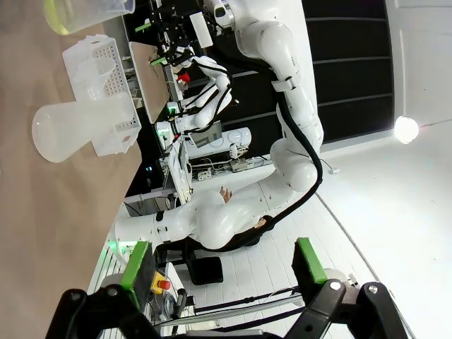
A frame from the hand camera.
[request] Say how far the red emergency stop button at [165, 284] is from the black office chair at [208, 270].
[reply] Around 2.091 meters.
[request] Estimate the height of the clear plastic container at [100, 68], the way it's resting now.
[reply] Around 0.081 meters.
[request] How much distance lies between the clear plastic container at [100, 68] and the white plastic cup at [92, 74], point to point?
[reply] Around 0.069 meters.
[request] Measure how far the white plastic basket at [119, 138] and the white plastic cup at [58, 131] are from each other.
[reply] Around 0.161 meters.
